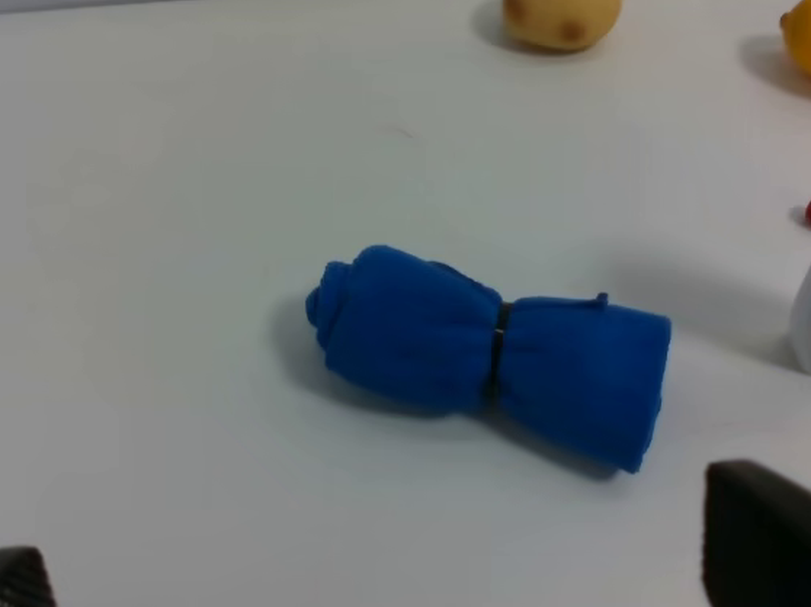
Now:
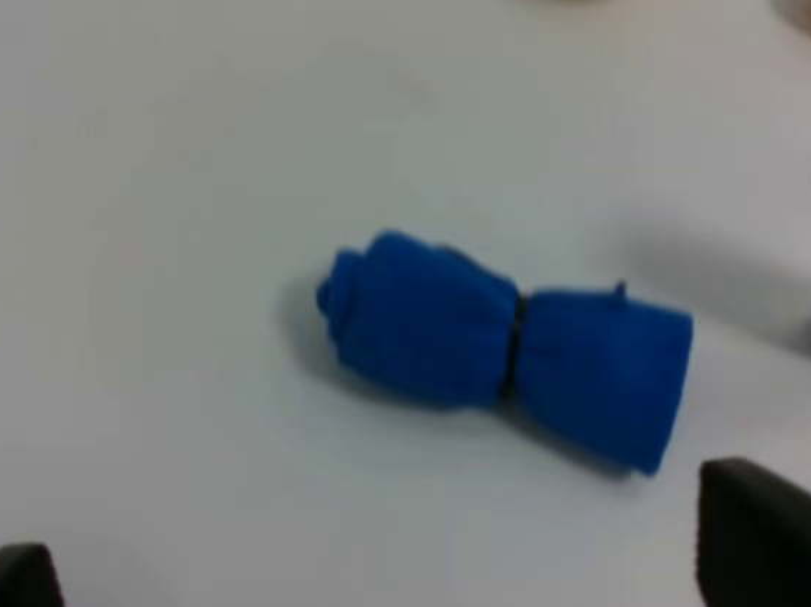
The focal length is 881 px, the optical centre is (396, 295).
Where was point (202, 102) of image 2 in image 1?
[203, 146]
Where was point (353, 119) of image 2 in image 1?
[347, 161]
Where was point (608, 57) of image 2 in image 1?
[589, 108]
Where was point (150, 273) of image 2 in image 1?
[147, 295]
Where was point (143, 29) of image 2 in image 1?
[148, 84]
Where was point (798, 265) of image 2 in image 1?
[775, 286]
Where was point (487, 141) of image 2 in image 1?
[474, 180]
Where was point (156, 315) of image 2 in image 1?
[152, 332]
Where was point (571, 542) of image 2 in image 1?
[558, 538]
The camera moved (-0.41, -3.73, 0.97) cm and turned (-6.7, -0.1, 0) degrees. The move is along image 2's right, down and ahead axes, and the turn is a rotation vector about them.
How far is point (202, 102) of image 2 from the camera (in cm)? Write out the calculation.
Same point in image 1: (203, 146)
Lens distortion: small
Corrected for the turn = (203, 146) rotated by (6.7, 0.1, 0) degrees = (199, 37)
Disparity in y = 37 - 102 = -65 px
Pixels from centre = 37 - 295 = -258 px
Depth = (focal length * move down - pixels from centre * move ahead) / disparity = (881 * (-3.73) - (-258) * 0.97) / (-65) = (-3286.13 - (-250.26)) / (-65) = -3035.87 / (-65) = 46.7 cm
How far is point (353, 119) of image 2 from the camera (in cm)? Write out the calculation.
Same point in image 1: (347, 161)
Lens distortion: small
Corrected for the turn = (347, 161) rotated by (6.7, 0.1, 0) degrees = (347, 53)
Disparity in y = 53 - 119 = -66 px
Pixels from centre = 53 - 295 = -242 px
Depth = (focal length * move down - pixels from centre * move ahead) / disparity = (881 * (-3.73) - (-242) * 0.97) / (-66) = (-3286.13 - (-234.74)) / (-66) = -3051.39 / (-66) = 46.2 cm
